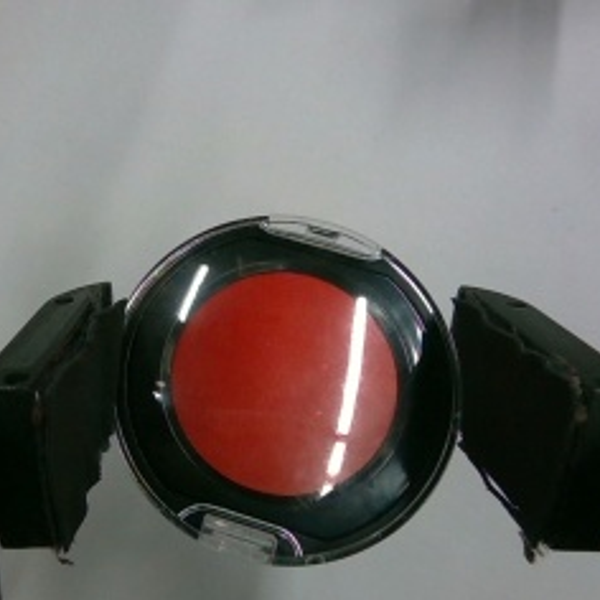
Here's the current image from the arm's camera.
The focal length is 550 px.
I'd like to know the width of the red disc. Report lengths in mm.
For the red disc, the width is 35 mm.
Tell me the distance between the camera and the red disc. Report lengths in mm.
The distance between the camera and the red disc comes out to 87 mm.
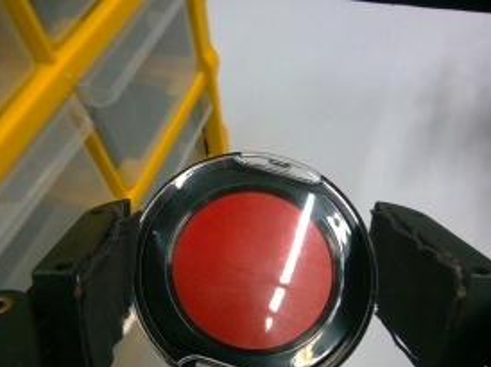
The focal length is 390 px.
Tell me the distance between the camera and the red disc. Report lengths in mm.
The distance between the camera and the red disc comes out to 85 mm.
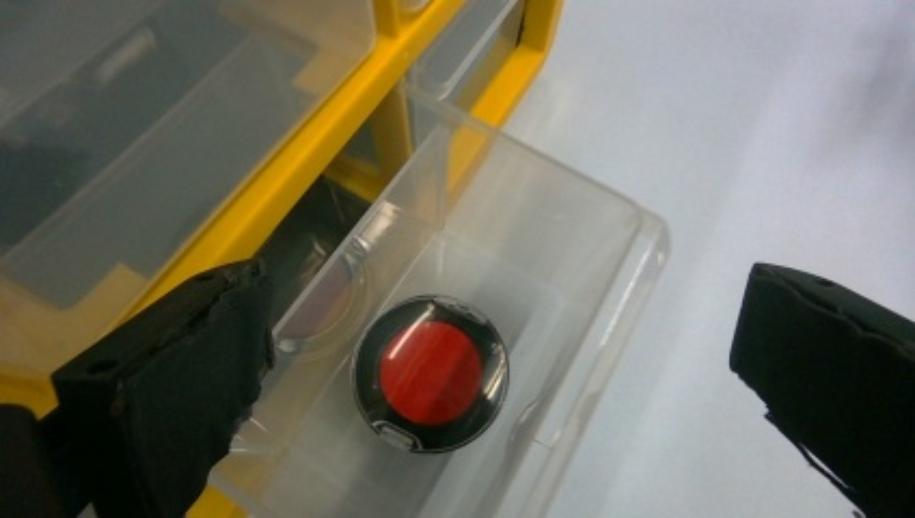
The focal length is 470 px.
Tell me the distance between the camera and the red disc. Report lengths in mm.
The distance between the camera and the red disc comes out to 182 mm.
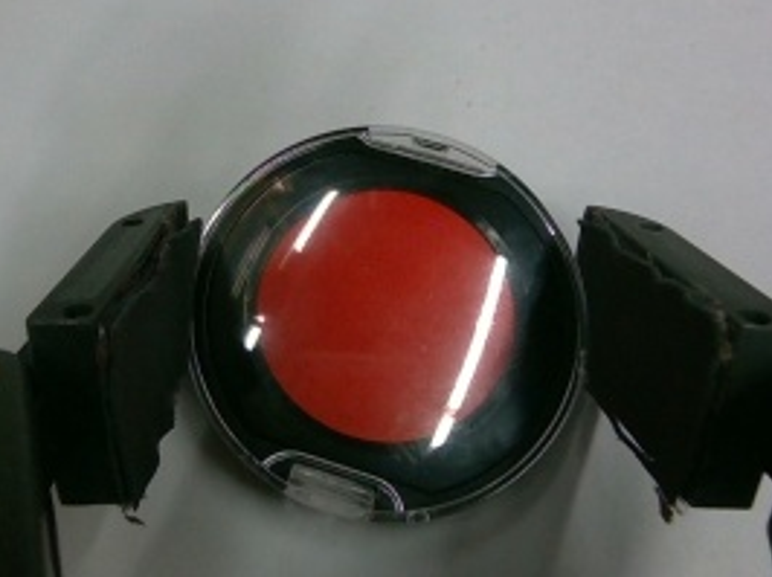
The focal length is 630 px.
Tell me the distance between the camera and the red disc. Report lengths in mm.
The distance between the camera and the red disc comes out to 87 mm.
